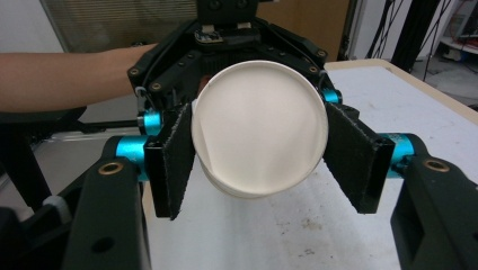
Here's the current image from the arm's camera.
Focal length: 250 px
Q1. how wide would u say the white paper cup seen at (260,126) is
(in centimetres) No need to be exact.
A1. 5

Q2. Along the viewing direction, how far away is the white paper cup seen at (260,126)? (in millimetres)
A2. 99

